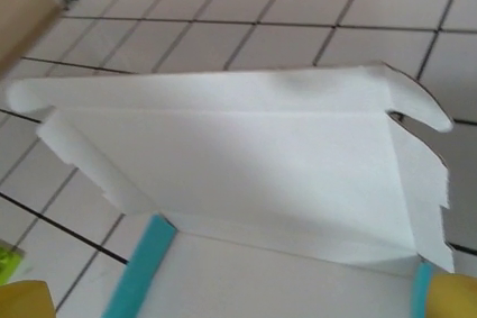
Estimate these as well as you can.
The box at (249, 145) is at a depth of 0.218 metres.
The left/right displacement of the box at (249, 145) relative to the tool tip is 0.009 metres right.
